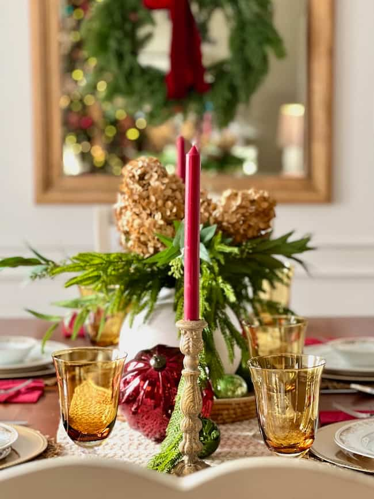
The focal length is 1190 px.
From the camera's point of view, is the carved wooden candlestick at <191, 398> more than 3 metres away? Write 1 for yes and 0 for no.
0
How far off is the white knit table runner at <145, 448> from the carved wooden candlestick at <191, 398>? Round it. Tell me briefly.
That's roughly 0.3 metres.
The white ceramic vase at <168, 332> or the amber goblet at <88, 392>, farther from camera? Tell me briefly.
Looks like the white ceramic vase.
